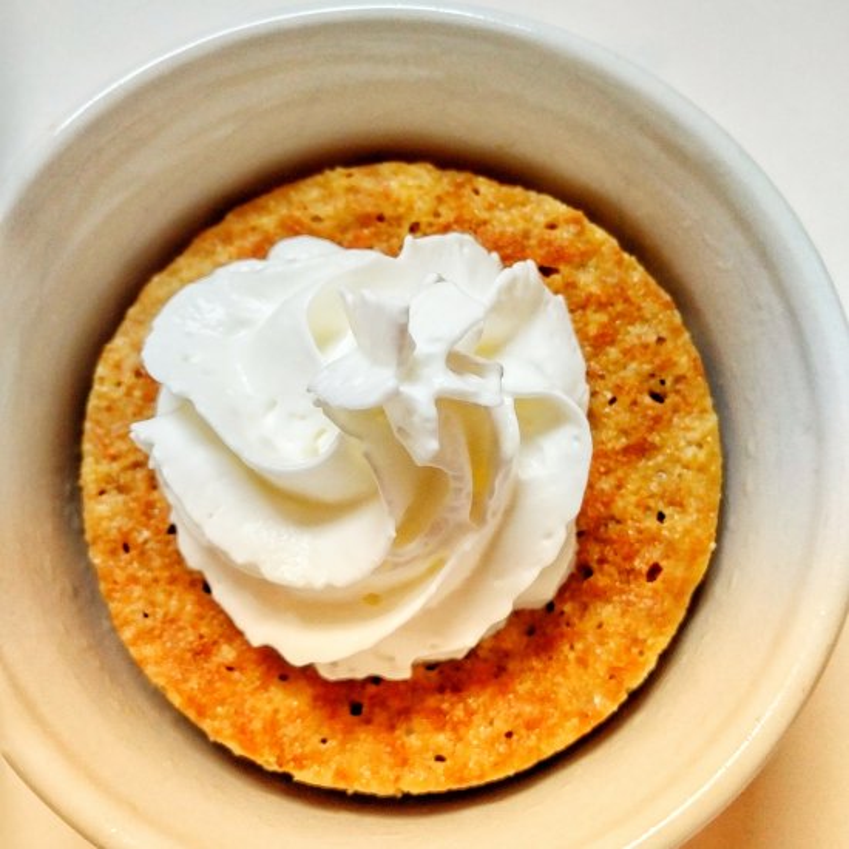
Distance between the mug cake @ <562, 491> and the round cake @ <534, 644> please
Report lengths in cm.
2.1
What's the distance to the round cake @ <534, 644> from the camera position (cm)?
20.3
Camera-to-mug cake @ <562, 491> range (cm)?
19.3
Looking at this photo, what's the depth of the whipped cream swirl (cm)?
18.4
